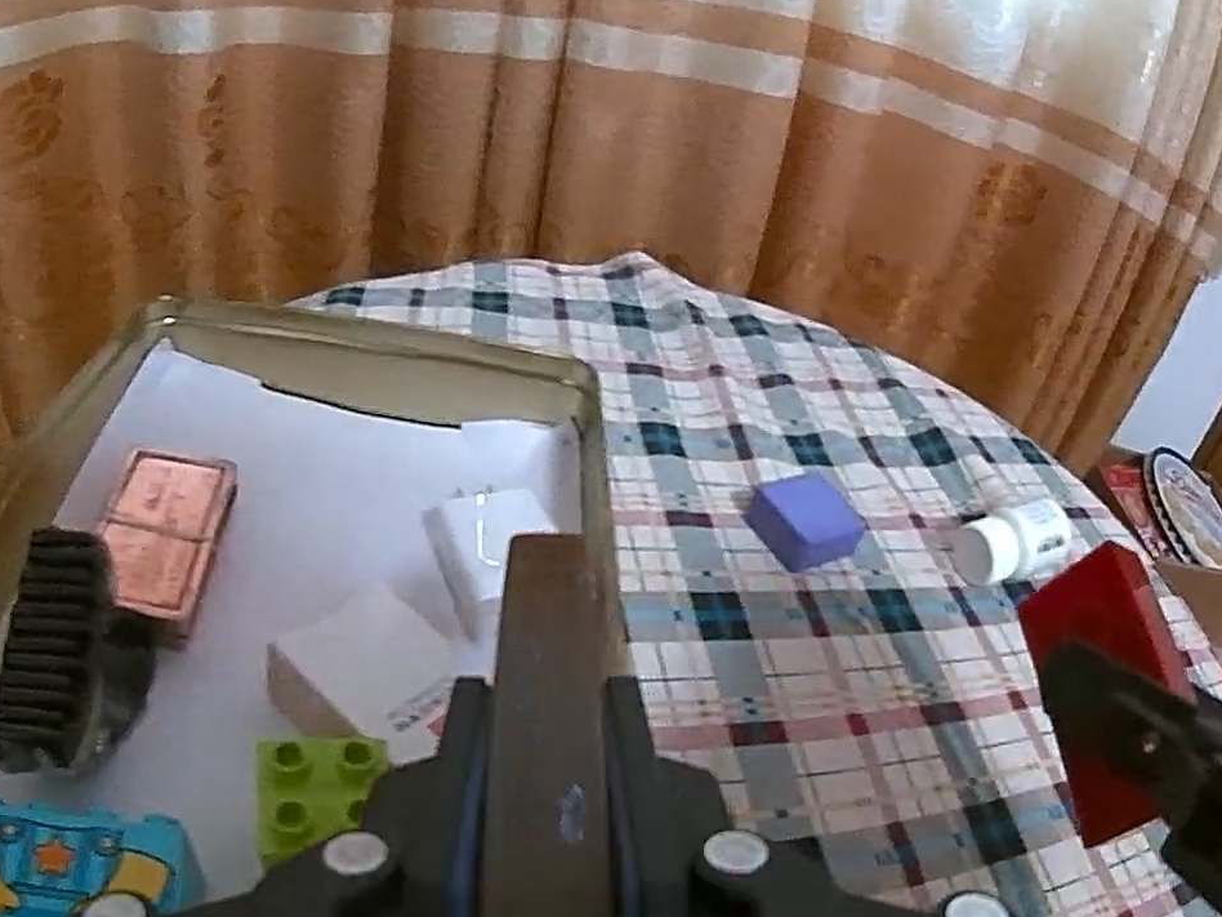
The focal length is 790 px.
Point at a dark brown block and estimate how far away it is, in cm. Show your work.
Location: (553, 733)
Opposite edges: (487, 775), (606, 775)
Size in pixels = 606 - 487 = 119 px
Physical size ≈ 1.5 cm
Distance from the camera = focal length · physical size / size in pixels = 790 · 1.5 / 119 = 10.0 cm
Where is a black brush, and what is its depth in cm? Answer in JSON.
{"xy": [50, 655], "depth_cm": 16.9}
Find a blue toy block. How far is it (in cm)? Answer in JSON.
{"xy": [63, 881], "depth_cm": 13.4}
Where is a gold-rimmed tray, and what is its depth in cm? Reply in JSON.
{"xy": [360, 359], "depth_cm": 32.2}
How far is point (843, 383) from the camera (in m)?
0.43
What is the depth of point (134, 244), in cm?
64.7
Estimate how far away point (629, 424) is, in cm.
37.4
